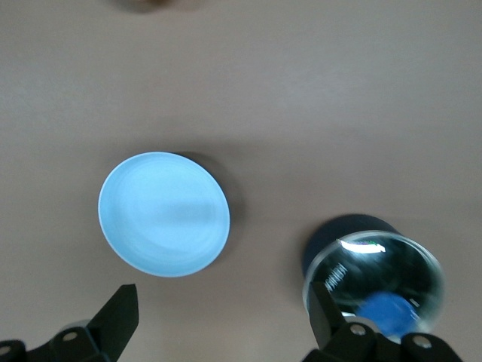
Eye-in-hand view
Q1. Along the gripper's forward direction, how far do the fingertips have left to the blue plate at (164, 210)?
A1. 28.5 cm

